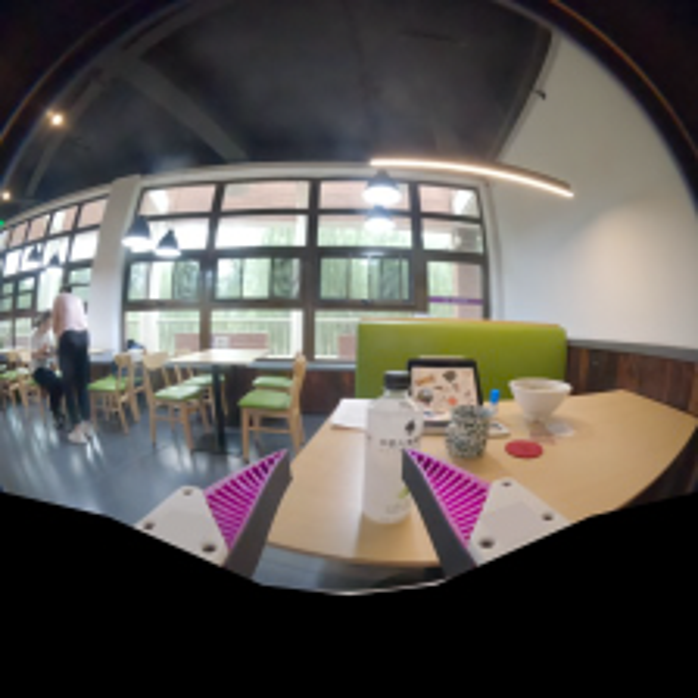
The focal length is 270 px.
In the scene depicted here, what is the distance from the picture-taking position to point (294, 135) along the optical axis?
2415 millimetres

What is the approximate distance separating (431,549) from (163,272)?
12.787 feet

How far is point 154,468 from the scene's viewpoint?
1434mm

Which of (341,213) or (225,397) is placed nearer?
(225,397)

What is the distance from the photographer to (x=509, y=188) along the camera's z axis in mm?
2231

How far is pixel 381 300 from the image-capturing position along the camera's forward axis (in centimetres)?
325.7

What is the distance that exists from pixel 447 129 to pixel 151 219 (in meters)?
3.966

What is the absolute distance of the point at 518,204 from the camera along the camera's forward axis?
211.2 centimetres

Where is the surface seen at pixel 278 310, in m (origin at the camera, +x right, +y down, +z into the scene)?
(-0.866, -0.451, 3.189)

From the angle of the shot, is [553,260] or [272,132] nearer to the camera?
[553,260]

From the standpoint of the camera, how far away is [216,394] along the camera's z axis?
2.106 metres

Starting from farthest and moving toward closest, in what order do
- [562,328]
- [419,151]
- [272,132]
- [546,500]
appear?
[419,151] → [272,132] → [562,328] → [546,500]

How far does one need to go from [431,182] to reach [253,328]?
302.1cm

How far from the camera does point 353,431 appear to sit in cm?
63.6

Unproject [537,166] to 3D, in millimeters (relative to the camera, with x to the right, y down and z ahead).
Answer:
(1642, -1589, 1506)

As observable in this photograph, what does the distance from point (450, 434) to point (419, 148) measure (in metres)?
3.385

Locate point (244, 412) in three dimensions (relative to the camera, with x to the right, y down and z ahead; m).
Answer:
(-0.812, 0.500, 1.935)

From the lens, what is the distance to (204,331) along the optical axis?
119.94 inches

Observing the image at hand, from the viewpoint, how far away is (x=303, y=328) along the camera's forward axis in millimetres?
3236

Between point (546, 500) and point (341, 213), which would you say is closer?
point (546, 500)

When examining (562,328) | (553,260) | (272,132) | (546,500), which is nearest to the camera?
(546,500)

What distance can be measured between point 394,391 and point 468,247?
139.18 inches

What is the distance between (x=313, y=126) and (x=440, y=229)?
2.061 metres
